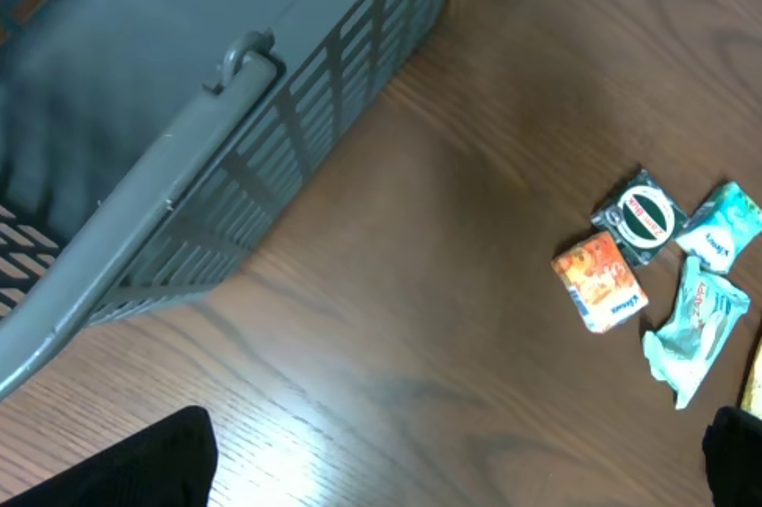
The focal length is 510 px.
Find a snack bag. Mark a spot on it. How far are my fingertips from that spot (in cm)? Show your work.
Where the fingertips would meet: pixel (450, 437), depth ≈ 9.5 cm
Snack bag: pixel (728, 222), depth ≈ 45.1 cm
Forward = object depth − fingertip depth = 45.1 − 9.5 = 35.6 cm
Right of the fingertips ≈ 24.4 cm
Down from the fingertips ≈ -6.4 cm
Total distance = √(forward² + right² + down²) = √(35.6² + 24.4² + (-6.4)²) = 43.6 cm
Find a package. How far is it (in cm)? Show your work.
Position in the image: (682, 348)
Opposite edges: (657, 379), (721, 277)
Span in pixels = √((721 − 657)² + (379 − 277)²) = 120 px
Physical span ≈ 10.9 cm
Depth = focal length × physical span / span in pixels = 510 × 10.9 / 120 = 46.3 cm
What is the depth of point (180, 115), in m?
0.151
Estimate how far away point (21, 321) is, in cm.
14.0
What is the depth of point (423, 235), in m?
0.443
